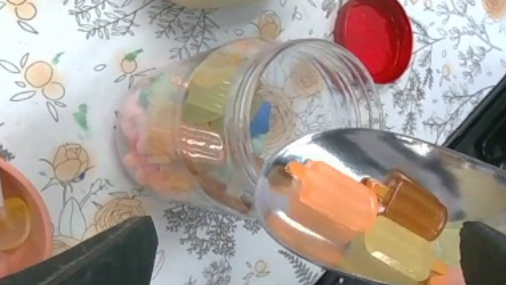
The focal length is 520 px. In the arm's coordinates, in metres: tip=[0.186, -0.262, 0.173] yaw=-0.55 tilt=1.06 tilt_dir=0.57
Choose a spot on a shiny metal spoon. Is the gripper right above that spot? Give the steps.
Shiny metal spoon: at (476, 191)
Spot straight below the gripper: (125, 207)
Gap right in the image ≈ 0.059 m
Gap up in the image ≈ 0.011 m
Image right, in the arm's axes = (cos(yaw), sin(yaw)) = (cos(-0.55), sin(-0.55)) = (0.853, -0.523)
Image up, in the arm's axes = (-sin(yaw), cos(yaw)) = (0.523, 0.853)
Move = gap right × image right + gap up × image up = 0.059 × (0.853, -0.523) + 0.011 × (0.523, 0.853) = (0.056, -0.021) m
Goal = tip + move = (0.186, -0.262) + (0.056, -0.021) = (0.242, -0.283) m
Distance to move = √(0.056² + (-0.021)²) = 0.060 m
Lined up (within 0.02 m)? 0.060 ≥ 0.02, so no
